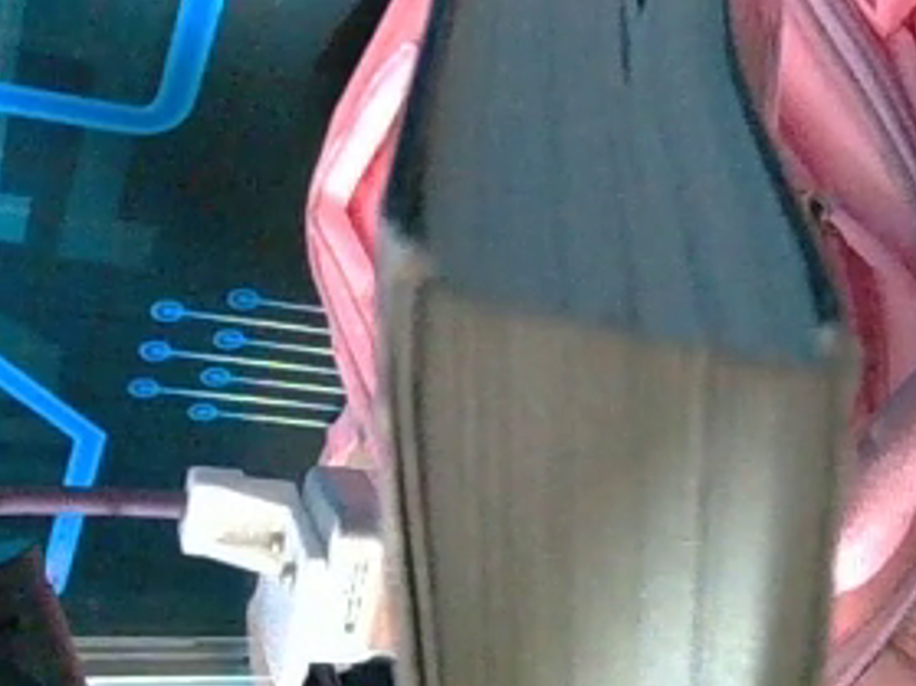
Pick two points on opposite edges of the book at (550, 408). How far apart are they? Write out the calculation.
True span ≈ 1.8 cm
Opposite edges: (385, 414), (844, 400)
Span in the image = √((844 - 385)² + (414 - 400)²) = 459 px
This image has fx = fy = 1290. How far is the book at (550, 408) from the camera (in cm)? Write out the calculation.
Distance from the camera = focal length · true span / span in the image = 1290 · 1.8 / 459 = 5.1 cm
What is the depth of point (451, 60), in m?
0.061
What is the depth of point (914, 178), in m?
0.288
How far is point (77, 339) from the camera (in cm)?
73.1
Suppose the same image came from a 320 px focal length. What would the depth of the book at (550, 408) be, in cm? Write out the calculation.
Distance from the camera = focal length · true span / span in the image = 320 · 1.8 / 459 = 1.3 cm
